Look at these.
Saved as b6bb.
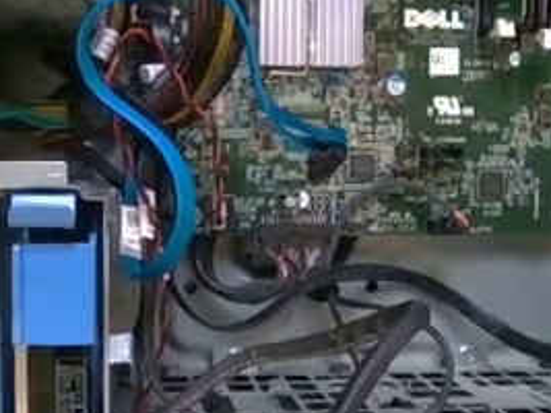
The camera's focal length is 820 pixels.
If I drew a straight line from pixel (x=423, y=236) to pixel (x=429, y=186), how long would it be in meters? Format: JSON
{"value_m": 0.022}

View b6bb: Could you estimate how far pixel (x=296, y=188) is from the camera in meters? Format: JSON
{"value_m": 0.355}

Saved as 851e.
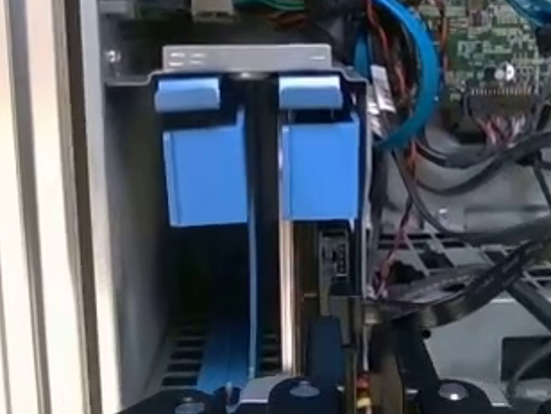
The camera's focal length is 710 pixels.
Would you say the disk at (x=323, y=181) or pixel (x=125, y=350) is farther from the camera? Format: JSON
{"value": "pixel (x=125, y=350)"}

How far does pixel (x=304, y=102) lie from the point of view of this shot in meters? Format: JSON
{"value_m": 0.183}

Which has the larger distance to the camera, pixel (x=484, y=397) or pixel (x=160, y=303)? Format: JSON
{"value": "pixel (x=160, y=303)"}

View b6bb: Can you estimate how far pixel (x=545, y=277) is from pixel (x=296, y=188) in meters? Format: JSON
{"value_m": 0.128}

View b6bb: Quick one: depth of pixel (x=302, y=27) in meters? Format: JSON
{"value_m": 0.346}

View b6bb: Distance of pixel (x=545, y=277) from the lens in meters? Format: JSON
{"value_m": 0.396}

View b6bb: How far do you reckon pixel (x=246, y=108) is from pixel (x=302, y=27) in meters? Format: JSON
{"value_m": 0.040}

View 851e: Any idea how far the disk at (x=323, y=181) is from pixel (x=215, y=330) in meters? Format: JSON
{"value_m": 0.118}

